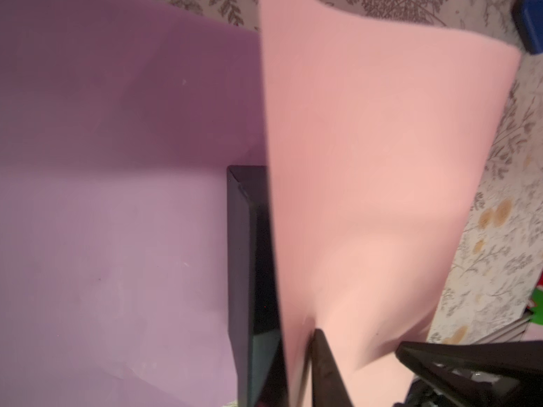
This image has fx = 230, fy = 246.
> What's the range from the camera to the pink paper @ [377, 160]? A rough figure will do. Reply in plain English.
That's 3 inches.
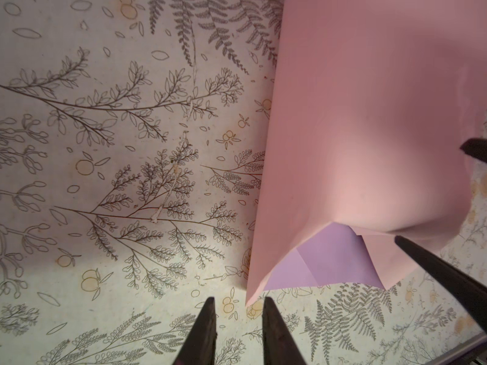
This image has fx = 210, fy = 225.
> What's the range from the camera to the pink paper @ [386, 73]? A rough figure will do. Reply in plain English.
That's 4 inches.
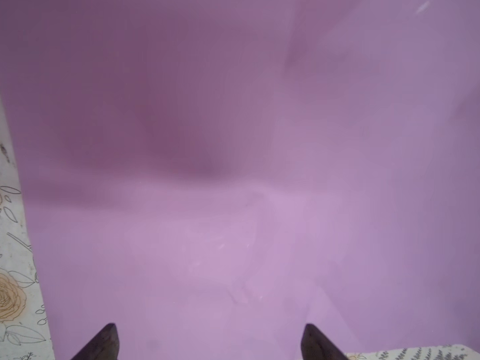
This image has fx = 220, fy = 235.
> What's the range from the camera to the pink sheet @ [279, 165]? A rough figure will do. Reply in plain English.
That's 6 inches.
